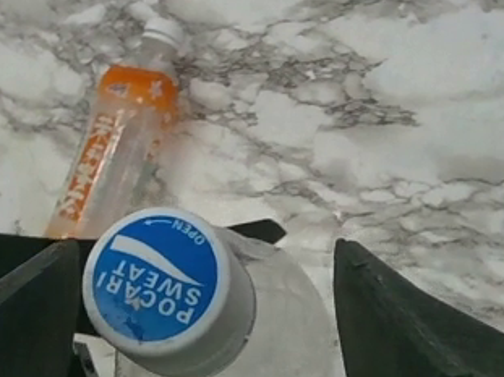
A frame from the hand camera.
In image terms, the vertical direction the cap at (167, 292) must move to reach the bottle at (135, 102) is up.
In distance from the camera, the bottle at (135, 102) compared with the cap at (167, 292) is farther.
